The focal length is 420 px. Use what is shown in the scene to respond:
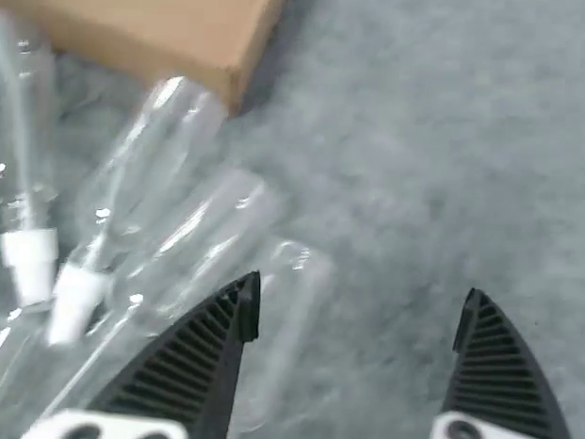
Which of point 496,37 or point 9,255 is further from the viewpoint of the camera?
point 496,37

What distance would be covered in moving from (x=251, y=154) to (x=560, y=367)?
231mm

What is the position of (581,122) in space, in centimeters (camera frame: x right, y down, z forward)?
(21.4, -7.1, 31.0)

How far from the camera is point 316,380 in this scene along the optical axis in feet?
0.774

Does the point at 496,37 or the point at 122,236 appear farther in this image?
the point at 496,37

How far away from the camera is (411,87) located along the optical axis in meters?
0.296

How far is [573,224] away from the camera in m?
0.285

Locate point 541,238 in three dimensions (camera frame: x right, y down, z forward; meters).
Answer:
(0.165, 0.013, 0.278)

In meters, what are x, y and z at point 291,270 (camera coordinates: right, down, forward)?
(-0.001, 0.030, 0.249)

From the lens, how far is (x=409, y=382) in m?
0.242

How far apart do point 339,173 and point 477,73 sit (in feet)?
0.446

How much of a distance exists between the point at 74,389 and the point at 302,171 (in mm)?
172

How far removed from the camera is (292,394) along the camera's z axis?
232mm

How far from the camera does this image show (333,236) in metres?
0.258

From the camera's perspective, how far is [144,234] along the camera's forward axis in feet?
0.797

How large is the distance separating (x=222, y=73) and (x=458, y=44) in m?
0.192

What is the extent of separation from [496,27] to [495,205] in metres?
0.146

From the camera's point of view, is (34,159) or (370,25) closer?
(34,159)

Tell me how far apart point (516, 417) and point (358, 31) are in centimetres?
28.2

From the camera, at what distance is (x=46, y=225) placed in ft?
0.778

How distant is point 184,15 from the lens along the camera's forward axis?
28.6 centimetres
